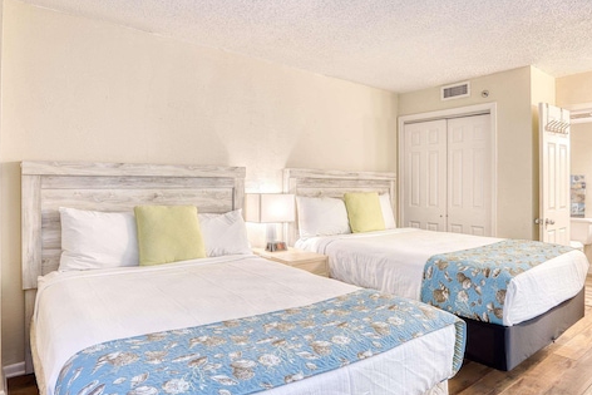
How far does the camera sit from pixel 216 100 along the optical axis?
3.41 metres

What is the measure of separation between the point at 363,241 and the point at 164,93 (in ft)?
6.90

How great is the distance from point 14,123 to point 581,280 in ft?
13.7

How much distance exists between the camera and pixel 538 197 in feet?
13.2

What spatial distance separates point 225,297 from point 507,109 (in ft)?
12.0

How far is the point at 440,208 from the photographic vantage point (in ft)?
15.9

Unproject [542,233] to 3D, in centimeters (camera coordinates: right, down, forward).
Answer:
(245, 36, 399)

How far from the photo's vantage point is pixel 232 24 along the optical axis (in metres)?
2.86

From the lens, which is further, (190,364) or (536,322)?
(536,322)

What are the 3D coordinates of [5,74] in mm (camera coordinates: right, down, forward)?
(-1869, -792, 2436)

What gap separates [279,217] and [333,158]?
1265mm

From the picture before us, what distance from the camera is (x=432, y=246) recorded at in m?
3.27

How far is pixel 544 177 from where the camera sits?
12.9 feet

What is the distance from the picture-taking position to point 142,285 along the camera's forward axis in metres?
2.14

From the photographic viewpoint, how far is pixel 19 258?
2497mm

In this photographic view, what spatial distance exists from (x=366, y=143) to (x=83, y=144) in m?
3.15

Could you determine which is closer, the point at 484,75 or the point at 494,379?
the point at 494,379

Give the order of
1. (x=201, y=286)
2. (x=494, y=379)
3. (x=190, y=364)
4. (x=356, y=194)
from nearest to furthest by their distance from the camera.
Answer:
(x=190, y=364), (x=201, y=286), (x=494, y=379), (x=356, y=194)

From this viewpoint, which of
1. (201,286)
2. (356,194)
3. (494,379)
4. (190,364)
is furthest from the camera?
(356,194)

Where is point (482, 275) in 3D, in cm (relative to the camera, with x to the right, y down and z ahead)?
(117, 49, 252)

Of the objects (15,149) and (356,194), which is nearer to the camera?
(15,149)

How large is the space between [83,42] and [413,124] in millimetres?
3816

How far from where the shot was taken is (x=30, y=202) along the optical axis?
2453 millimetres
